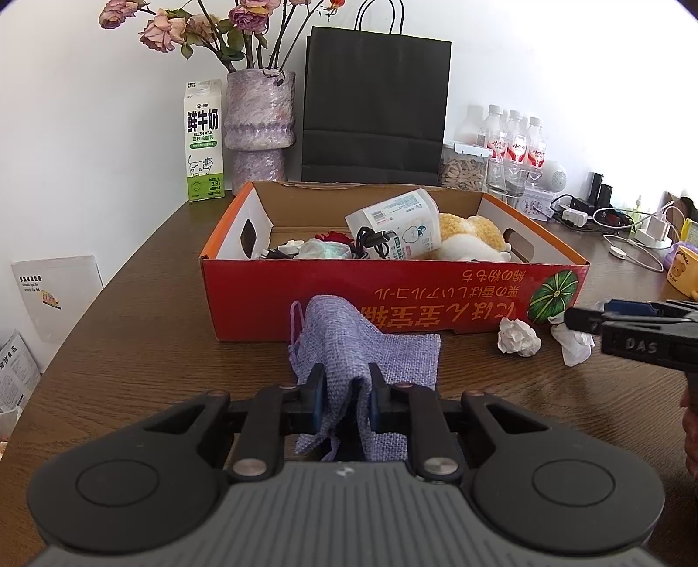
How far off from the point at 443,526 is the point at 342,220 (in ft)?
1.35

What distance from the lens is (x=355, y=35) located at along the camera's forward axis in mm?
441

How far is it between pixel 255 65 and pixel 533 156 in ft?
2.05

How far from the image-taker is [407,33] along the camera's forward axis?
1.676 feet

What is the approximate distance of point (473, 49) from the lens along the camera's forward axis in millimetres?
531

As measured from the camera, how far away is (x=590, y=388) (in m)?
0.20

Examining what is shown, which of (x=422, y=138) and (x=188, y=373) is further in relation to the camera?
(x=422, y=138)

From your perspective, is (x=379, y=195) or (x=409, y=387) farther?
(x=379, y=195)

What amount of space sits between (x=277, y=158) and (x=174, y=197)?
11.06 inches

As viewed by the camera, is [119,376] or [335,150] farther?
[335,150]

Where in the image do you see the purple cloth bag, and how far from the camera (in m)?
[349, 349], 0.148 m

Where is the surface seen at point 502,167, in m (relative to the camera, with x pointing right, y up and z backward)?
(0.313, 0.248, -0.564)

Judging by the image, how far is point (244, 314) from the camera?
0.22 metres

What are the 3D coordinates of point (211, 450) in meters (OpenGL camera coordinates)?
(-0.034, -0.040, -0.070)

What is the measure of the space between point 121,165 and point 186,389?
2.195 feet

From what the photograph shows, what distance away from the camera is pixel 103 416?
16.1 cm

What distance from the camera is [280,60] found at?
505 mm

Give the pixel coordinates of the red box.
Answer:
[393,301]

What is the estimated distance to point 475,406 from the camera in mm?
84
